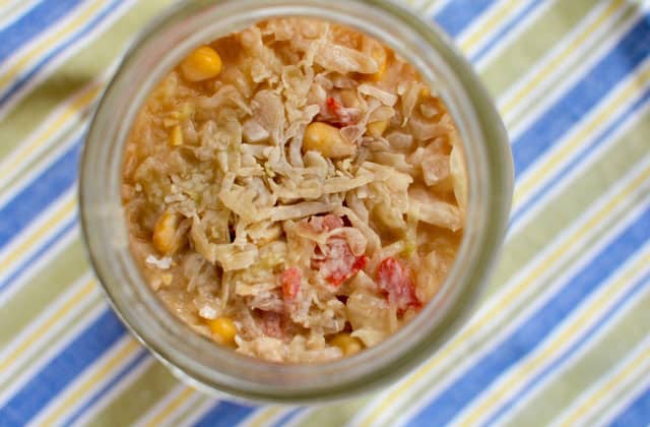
I'd like to know which is nearer the camera: the spot at 453,14 or the spot at 303,234.
Answer: The spot at 303,234
How far from the camera would you say the corn kernel at 327,141 is?
Answer: 259 mm
What's the distance between the corn kernel at 327,141 and the spot at 519,232?
Answer: 75 mm
Looking at this photo, is the spot at 519,232 or the spot at 232,269 farther from where the picture was taken?
Answer: The spot at 519,232
